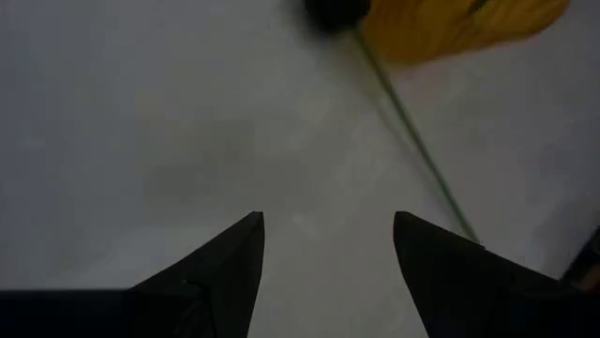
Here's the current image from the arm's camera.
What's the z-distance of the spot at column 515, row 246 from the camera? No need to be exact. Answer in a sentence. In camera coordinates, the spot at column 515, row 246 has a depth of 24 cm.
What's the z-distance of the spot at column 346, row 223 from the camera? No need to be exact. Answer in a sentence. In camera coordinates, the spot at column 346, row 223 has a depth of 20 cm.
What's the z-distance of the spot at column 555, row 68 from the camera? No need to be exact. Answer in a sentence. In camera coordinates, the spot at column 555, row 68 has a depth of 23 cm.
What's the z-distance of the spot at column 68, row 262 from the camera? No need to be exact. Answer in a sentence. In camera coordinates, the spot at column 68, row 262 has a depth of 16 cm.
